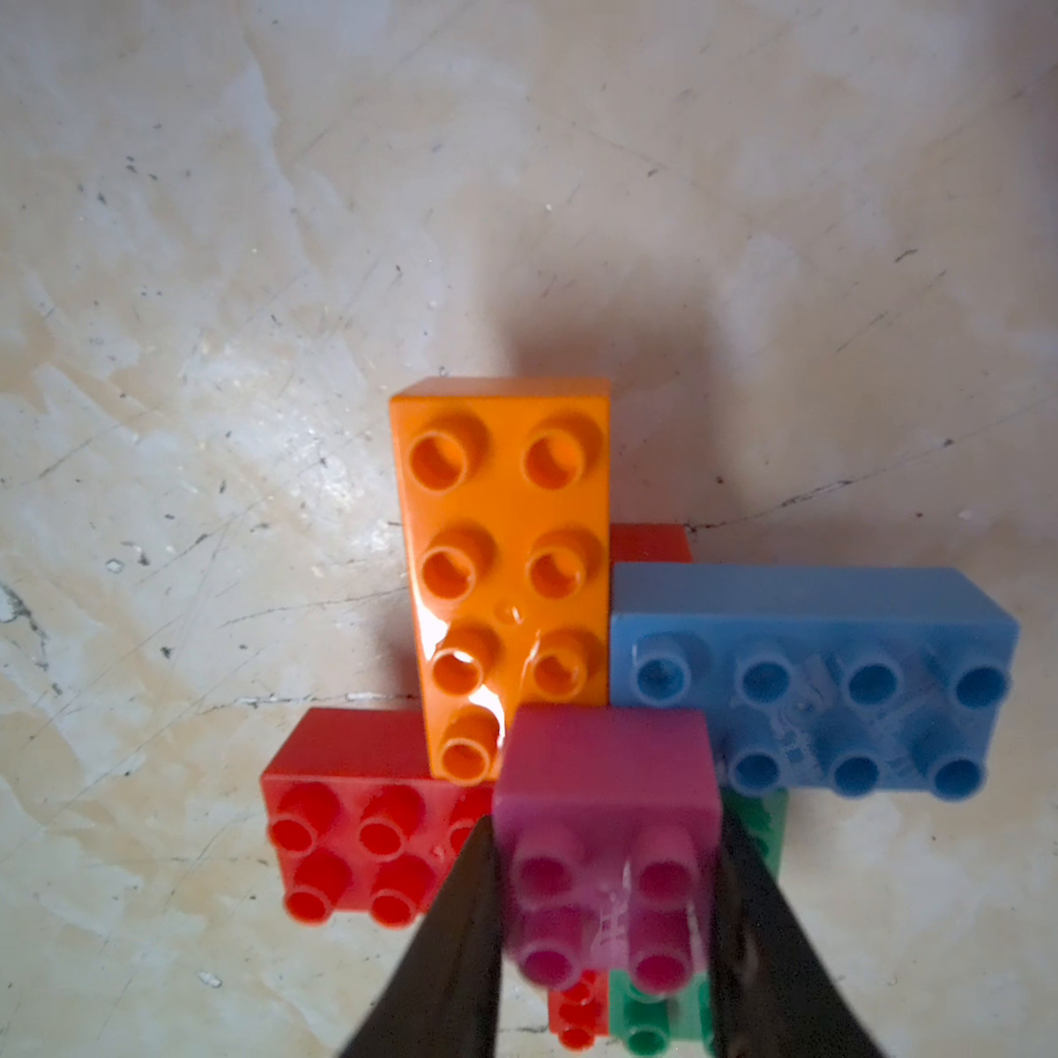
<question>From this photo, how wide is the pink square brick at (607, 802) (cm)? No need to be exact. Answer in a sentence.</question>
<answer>A gripper closing on the pink square brick at (607, 802) needs an opening of about 3 centimeters.</answer>
